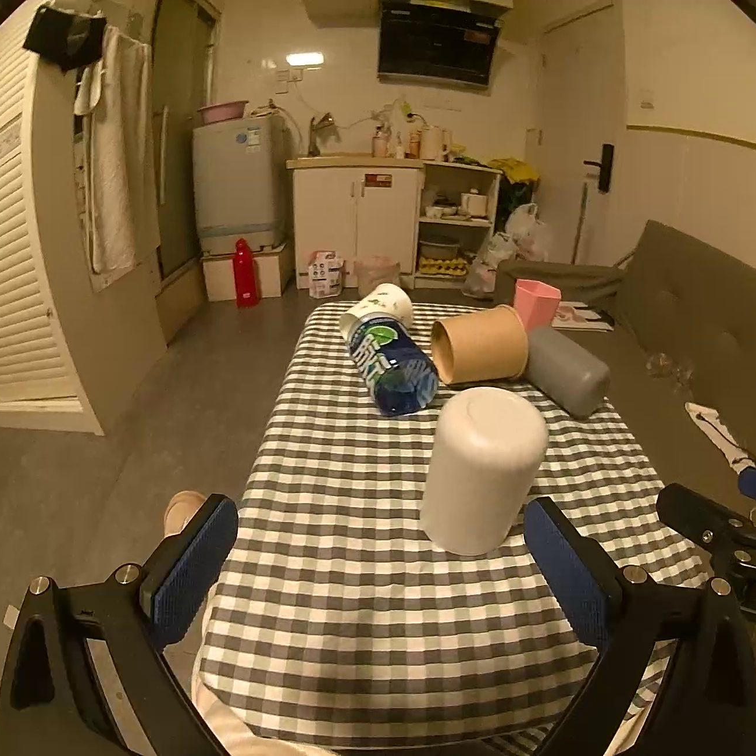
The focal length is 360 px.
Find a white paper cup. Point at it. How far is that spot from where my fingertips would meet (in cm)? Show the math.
Where the fingertips would meet: pixel (377, 491), depth ≈ 13.1 cm
White paper cup: pixel (387, 300), depth ≈ 45.0 cm
Ahead = object depth - fingertip depth = 45.0 - 13.1 = 31.9 cm
Right of the fingertips ≈ 1.2 cm
Down from the fingertips ≈ -16.0 cm
Straight-line distance = √(ahead² + right² + down²) = √(31.9² + 1.2² + (-16.0)²) = 35.7 cm
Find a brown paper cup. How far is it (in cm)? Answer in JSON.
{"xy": [484, 345], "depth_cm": 36.2}
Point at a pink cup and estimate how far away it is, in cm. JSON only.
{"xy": [536, 300], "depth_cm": 41.4}
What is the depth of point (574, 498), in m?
0.270
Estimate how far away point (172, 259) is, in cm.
152.8
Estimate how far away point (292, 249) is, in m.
2.042
